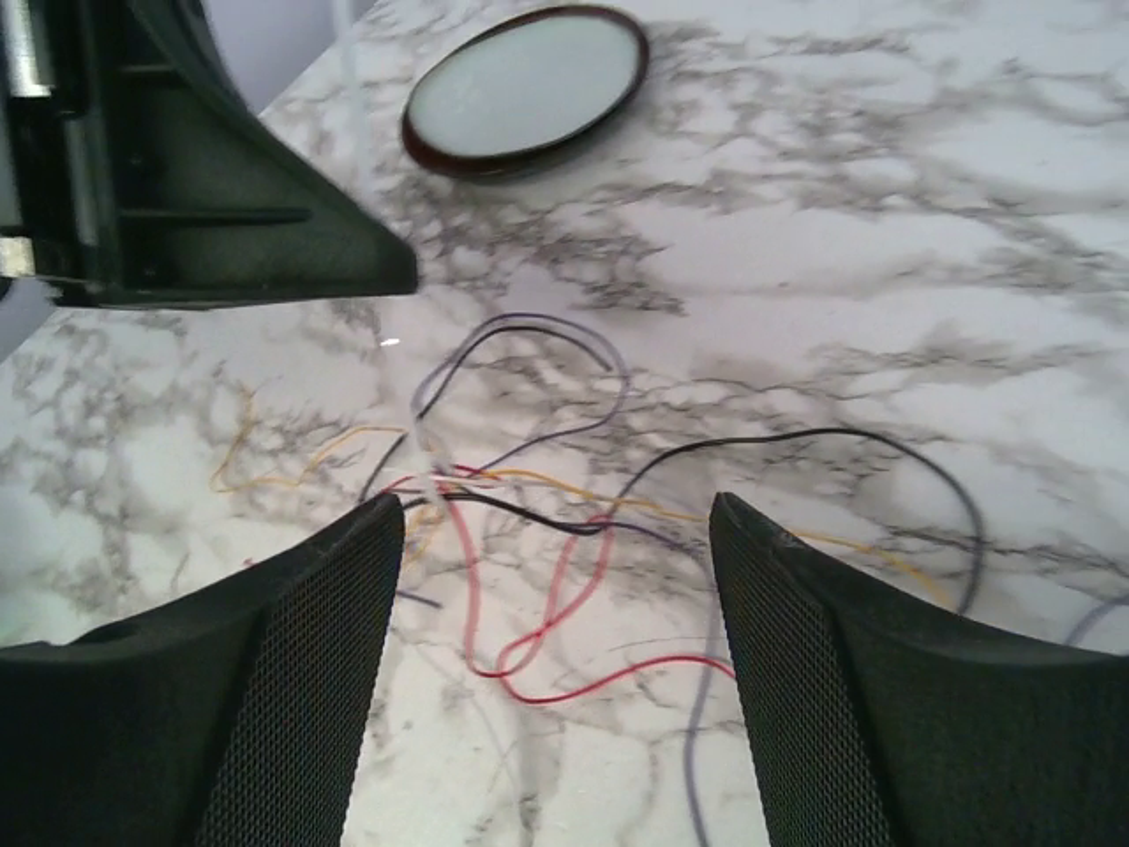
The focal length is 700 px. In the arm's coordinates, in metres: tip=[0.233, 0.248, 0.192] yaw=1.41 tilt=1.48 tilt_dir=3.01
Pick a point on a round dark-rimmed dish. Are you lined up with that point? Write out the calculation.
Round dark-rimmed dish: at (531, 157)
Where the gripper would land if it went straight down: (694, 699)
Gap right in the picture ≈ -0.068 m
Gap up in the picture ≈ 0.354 m
Picture right, in the arm's axes = (cos(yaw), sin(yaw)) = (cos(1.41), sin(1.41)) = (0.160, 0.987)
Picture up, in the arm's axes = (-sin(yaw), cos(yaw)) = (-0.987, 0.160)
Move = gap right * picture right + gap up * picture up = -0.068 * (0.160, 0.987) + 0.354 * (-0.987, 0.160) = (-0.360, -0.010) m
Goal = tip + move = (0.233, 0.248) + (-0.360, -0.010) = (-0.127, 0.238) m
Length of the move = sqrt((-0.360)^2 + (-0.010)^2) = 0.360 m
Lined up (within 0.02 m)? 0.360 >= 0.02, so no
